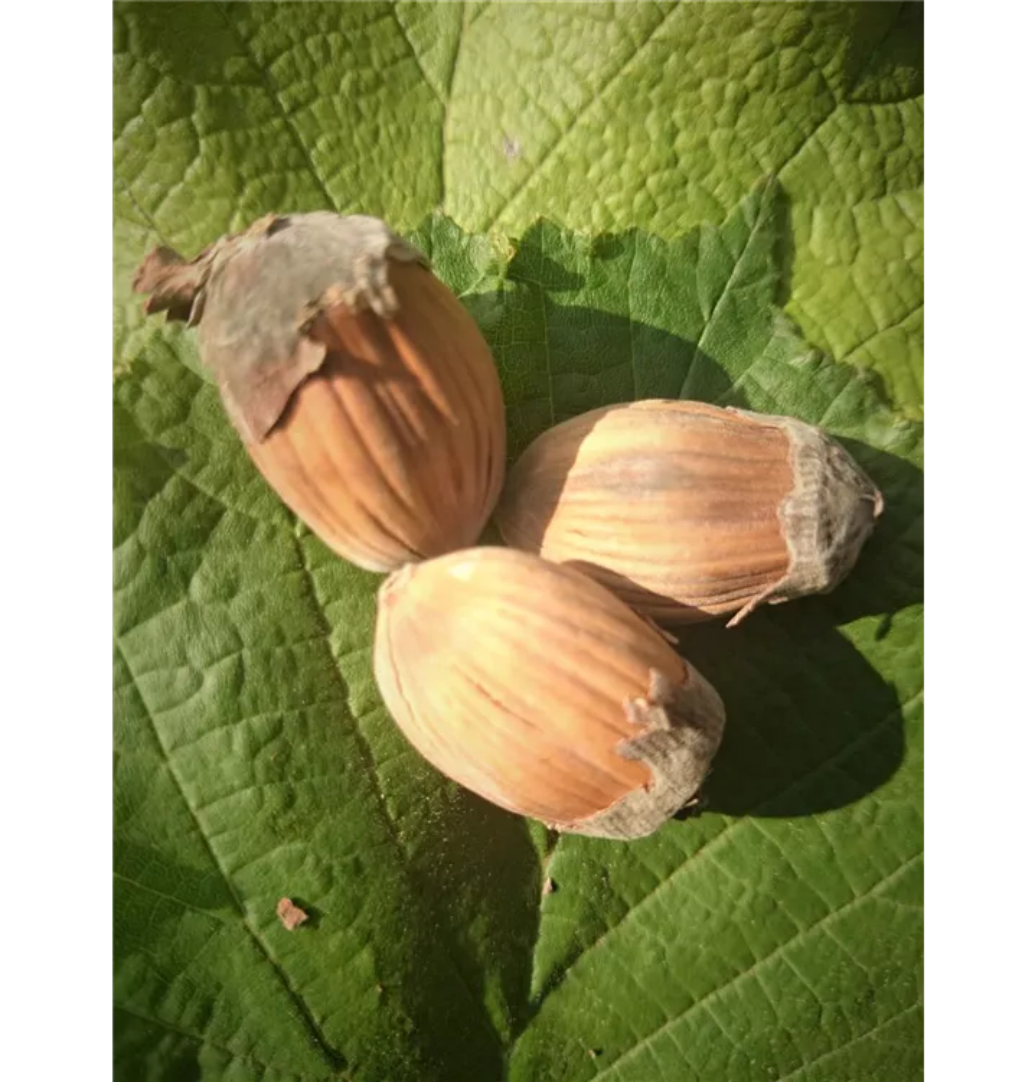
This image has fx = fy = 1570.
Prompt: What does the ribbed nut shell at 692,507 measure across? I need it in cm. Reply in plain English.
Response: The width of the ribbed nut shell at 692,507 is 1.4 cm.

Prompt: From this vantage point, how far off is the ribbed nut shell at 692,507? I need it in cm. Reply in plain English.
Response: Relative to the camera, the ribbed nut shell at 692,507 sits at a depth of 10.1 cm.

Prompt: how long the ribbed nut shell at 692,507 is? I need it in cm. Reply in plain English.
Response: The true length of the ribbed nut shell at 692,507, not its pixel size, is 2.4 cm.

